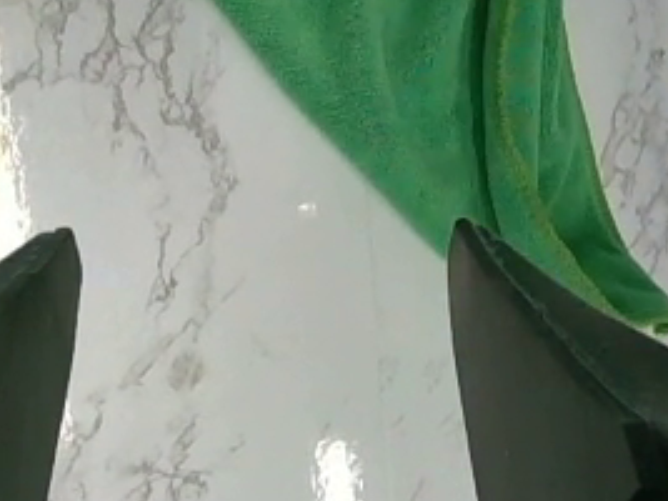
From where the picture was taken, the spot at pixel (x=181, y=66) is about 29.2 cm away.
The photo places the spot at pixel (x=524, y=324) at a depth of 10.9 cm.
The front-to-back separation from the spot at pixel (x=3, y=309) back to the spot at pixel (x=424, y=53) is 22.3 cm.
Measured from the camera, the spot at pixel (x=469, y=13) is 33.6 cm away.
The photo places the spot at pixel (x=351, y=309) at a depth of 35.9 cm.
